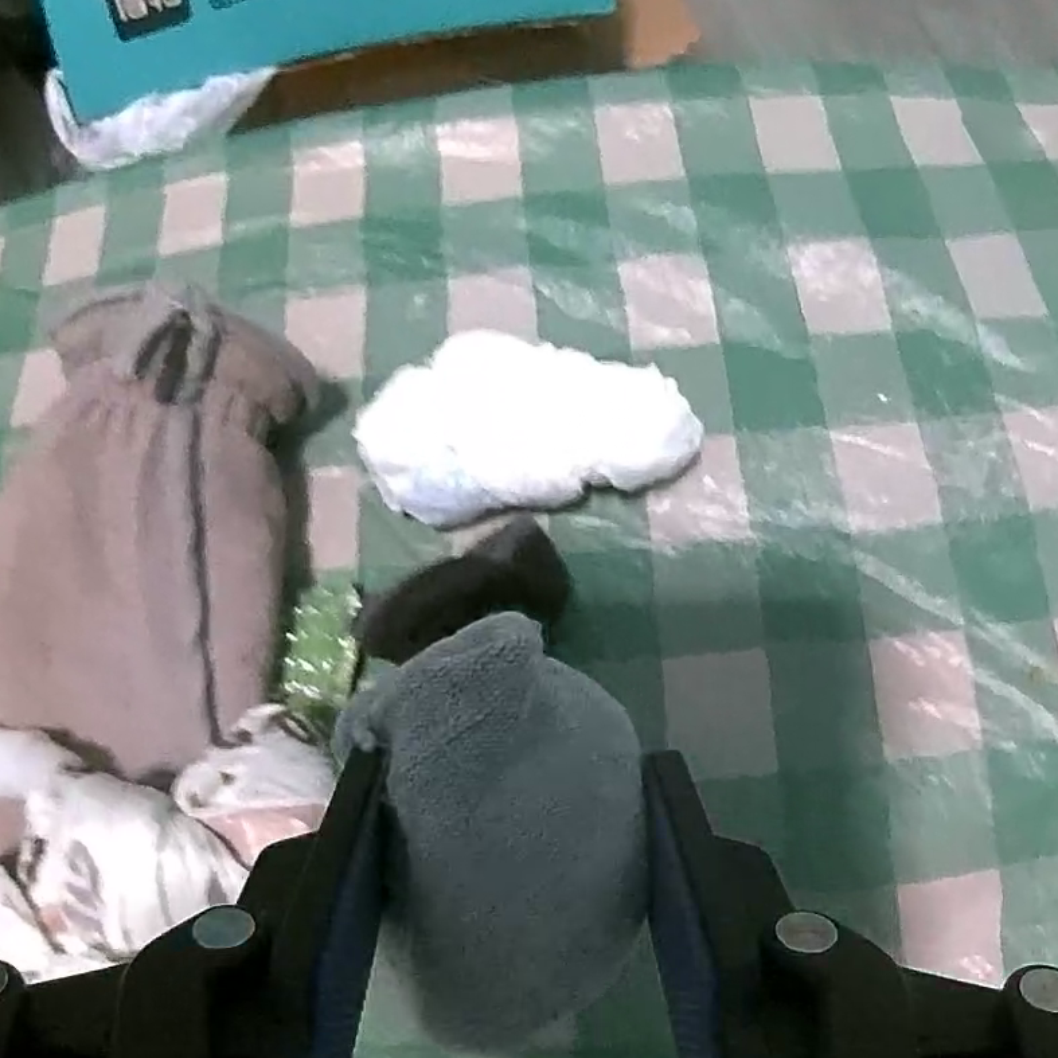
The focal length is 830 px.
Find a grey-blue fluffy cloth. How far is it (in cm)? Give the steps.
Position in the image: (508, 800)
Opposite edges: (395, 865), (643, 793)
Size in the image = sqrt((643 - 395)^2 + (865 - 793)^2) = 258 px
True size ≈ 3.4 cm
Depth = focal length * true size / size in the image = 830 * 3.4 / 258 = 10.9 cm
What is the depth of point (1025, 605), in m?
0.210
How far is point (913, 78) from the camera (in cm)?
26.5
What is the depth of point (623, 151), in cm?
27.7
